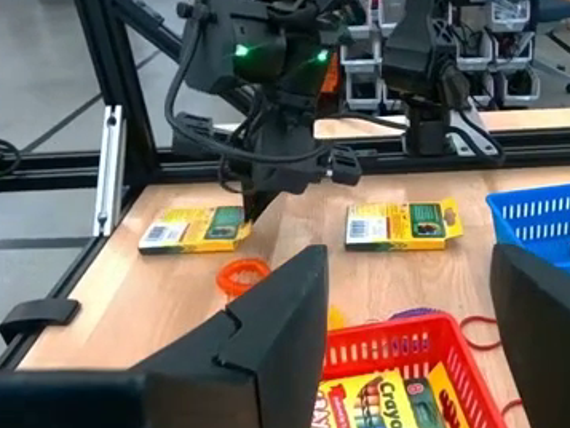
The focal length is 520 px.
- If this image were displayed normally, would the part of the blue plastic basket near (542, 216) show up on the right or left half?
= right
- Dragging the red basket near (414, 342) to the left in the image: toward the centre or away from the centre?
= toward the centre
